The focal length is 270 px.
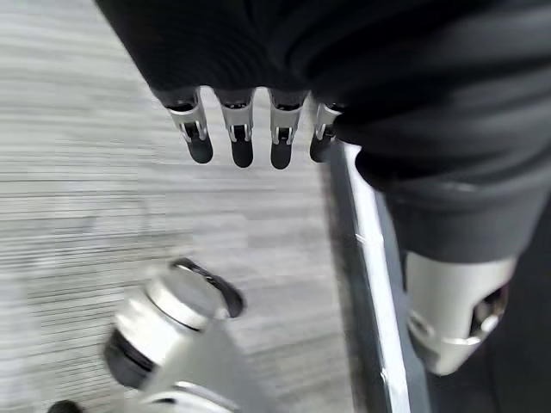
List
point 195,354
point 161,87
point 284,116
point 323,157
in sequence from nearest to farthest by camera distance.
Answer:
1. point 161,87
2. point 284,116
3. point 323,157
4. point 195,354

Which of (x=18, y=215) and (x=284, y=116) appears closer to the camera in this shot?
(x=284, y=116)

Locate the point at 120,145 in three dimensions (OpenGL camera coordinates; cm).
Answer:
(-34.8, 16.3, -57.9)

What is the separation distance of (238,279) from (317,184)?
1.095 ft

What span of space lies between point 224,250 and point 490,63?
2.030 feet

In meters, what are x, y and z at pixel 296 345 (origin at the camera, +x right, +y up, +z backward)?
(0.035, -0.304, -0.663)

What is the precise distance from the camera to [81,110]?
0.562m

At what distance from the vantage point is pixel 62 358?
1.622ft

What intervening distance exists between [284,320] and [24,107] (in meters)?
0.707

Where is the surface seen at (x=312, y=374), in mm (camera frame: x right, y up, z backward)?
(76, -379, -670)

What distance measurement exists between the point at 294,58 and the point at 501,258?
57 millimetres

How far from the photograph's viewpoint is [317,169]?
75.8 centimetres

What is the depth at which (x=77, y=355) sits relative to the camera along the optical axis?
1.653 feet

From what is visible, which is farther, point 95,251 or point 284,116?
point 95,251

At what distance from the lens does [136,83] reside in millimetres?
609

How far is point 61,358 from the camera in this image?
0.494m

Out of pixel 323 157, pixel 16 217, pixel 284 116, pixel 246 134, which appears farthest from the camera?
pixel 16 217

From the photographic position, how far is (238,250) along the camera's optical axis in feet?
2.099

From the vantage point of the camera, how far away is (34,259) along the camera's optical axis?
500 mm

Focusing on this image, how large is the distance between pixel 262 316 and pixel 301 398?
223 millimetres

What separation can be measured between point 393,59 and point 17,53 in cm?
80.2

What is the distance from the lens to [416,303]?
0.198 ft

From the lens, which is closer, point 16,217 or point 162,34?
point 162,34
